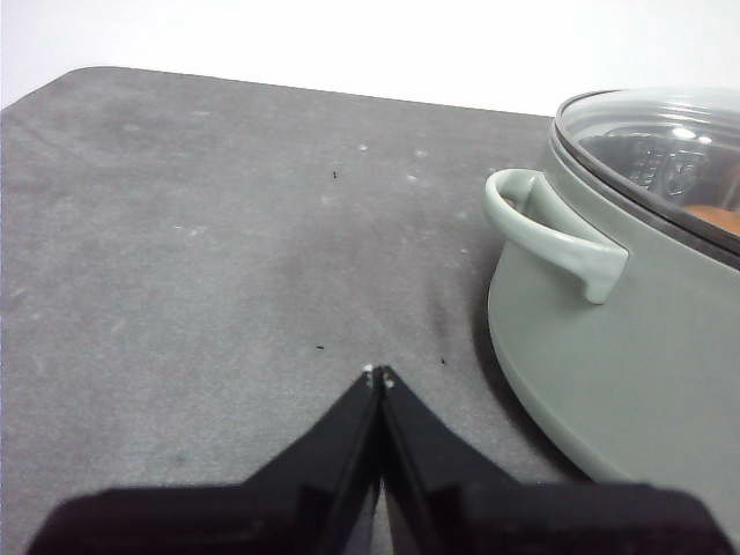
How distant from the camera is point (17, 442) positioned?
23.7 cm

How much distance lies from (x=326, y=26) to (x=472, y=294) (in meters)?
0.48

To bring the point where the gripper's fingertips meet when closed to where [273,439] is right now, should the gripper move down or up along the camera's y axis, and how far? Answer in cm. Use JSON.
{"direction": "down", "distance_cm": 5.1}

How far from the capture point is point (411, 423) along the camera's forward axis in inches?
3.83

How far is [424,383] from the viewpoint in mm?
297

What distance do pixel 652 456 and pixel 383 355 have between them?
15.1 cm

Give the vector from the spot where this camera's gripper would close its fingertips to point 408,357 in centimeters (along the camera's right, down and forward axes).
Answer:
(1.8, 2.0, 17.9)

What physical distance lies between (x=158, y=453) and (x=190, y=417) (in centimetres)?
2.3

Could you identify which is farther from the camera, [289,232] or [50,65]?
[50,65]

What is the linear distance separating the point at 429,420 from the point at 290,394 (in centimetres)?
19.1

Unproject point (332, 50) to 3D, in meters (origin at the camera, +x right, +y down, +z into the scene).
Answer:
(-0.062, -0.306, 0.705)

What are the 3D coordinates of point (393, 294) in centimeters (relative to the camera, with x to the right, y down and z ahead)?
(1.0, 1.1, 36.3)

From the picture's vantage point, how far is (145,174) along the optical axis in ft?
1.52

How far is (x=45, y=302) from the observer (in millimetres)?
314

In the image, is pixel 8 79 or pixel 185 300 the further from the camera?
pixel 8 79

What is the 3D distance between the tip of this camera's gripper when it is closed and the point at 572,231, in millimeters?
120

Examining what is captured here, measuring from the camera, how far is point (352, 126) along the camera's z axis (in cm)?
62.6

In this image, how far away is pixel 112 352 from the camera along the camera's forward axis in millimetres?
288

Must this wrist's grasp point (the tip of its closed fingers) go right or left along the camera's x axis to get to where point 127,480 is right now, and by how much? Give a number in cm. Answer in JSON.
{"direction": "left", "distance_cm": 10.9}

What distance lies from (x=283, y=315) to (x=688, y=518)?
11.51 inches

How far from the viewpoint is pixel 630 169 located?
0.32 metres

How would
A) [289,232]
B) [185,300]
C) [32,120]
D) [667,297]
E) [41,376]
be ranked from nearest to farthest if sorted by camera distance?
[667,297], [41,376], [185,300], [289,232], [32,120]

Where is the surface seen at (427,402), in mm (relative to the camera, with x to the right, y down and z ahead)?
(26, 68, 285)

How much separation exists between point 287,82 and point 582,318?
2.048ft

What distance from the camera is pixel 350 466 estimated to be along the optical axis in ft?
0.28

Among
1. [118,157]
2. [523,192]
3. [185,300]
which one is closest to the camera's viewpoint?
[523,192]

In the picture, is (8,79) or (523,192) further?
(8,79)
